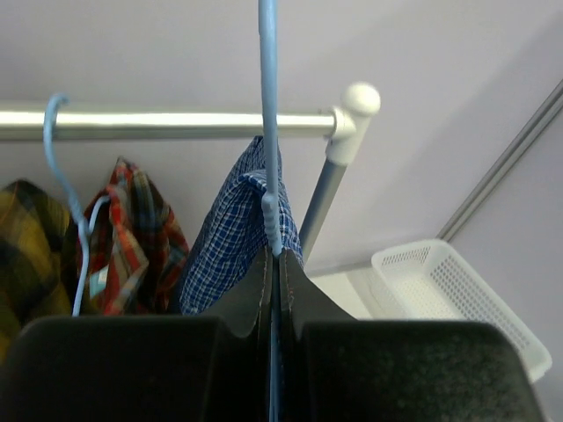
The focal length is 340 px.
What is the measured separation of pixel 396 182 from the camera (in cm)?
72.1

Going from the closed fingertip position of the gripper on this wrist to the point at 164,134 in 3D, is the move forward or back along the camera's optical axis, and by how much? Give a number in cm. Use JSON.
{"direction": "forward", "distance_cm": 6.3}

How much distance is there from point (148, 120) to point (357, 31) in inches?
13.94

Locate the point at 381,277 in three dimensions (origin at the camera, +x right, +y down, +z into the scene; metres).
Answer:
(0.214, 0.138, 0.746)

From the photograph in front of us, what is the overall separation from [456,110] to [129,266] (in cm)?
61.3

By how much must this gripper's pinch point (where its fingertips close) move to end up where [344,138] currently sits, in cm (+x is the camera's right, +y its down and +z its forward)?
(5.0, -7.9, 12.2)

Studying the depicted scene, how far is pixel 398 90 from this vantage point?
545 millimetres

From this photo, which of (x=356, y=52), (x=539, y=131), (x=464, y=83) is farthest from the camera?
(x=539, y=131)

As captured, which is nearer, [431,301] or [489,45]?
[489,45]

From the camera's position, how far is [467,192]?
864mm

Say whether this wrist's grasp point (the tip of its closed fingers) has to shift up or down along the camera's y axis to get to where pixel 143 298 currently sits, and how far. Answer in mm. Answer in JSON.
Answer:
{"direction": "down", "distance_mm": 103}

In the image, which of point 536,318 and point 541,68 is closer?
point 541,68

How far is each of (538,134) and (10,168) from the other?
95.2cm

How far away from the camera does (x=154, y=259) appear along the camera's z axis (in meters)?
0.509

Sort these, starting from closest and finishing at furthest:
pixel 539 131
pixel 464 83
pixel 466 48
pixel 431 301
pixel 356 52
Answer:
pixel 356 52 → pixel 466 48 → pixel 464 83 → pixel 539 131 → pixel 431 301

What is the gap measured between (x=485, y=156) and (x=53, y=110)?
32.93 inches

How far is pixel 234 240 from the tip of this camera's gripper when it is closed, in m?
0.040

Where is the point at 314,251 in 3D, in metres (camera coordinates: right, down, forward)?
(0.073, 0.088, 0.799)

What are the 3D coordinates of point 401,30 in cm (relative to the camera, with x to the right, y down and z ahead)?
(16.4, -25.4, 46.9)

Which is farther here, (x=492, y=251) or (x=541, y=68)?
(x=492, y=251)

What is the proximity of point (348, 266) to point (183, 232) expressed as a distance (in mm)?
462

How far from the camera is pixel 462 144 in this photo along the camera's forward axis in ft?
2.336

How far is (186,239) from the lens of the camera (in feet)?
2.013

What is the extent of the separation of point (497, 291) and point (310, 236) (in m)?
0.734

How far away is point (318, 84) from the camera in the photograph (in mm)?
483

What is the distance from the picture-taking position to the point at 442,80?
0.563 metres

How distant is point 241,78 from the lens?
436 mm
